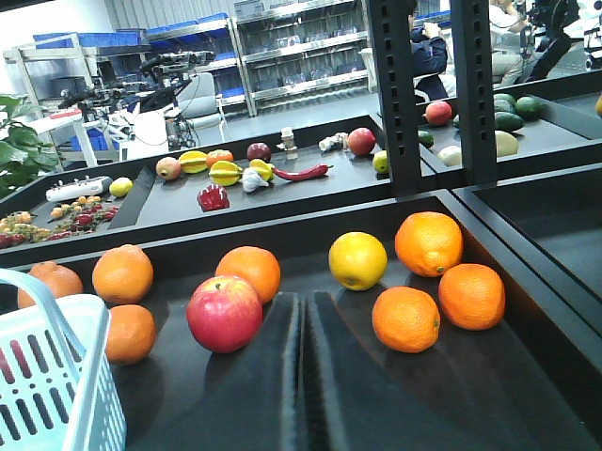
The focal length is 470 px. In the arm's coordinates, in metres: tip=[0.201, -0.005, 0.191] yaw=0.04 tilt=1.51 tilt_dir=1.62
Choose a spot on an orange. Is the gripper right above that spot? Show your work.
Orange: at (405, 318)
Spot straight below the gripper: below the image
Error right in the image ~ 0.081 m
Error up in the image ~ 0.321 m
Image right, in the arm's axes = (cos(yaw), sin(yaw)) = (cos(0.04), sin(0.04)) = (0.999, 0.040)
Image up, in the arm's axes = (-sin(yaw), cos(yaw)) = (-0.040, 0.999)
Move = error right * image right + error up * image up = 0.081 * (0.999, 0.040) + 0.321 * (-0.040, 0.999) = (0.068, 0.324) m
New position = tip + move = (0.201, -0.005) + (0.068, 0.324) = (0.269, 0.319) m
Distance to move = sqrt(0.068**2 + 0.324**2) = 0.331 m
Lined up (within 0.02 m)? 0.331 >= 0.02, so no
